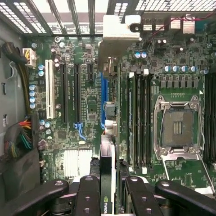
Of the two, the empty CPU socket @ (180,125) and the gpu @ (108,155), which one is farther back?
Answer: empty CPU socket
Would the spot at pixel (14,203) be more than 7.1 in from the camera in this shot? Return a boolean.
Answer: false
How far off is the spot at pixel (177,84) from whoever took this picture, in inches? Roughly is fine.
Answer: 11
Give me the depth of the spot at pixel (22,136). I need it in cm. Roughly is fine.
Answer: 23
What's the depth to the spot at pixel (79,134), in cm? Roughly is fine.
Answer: 26
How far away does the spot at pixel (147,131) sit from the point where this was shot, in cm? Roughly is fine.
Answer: 28
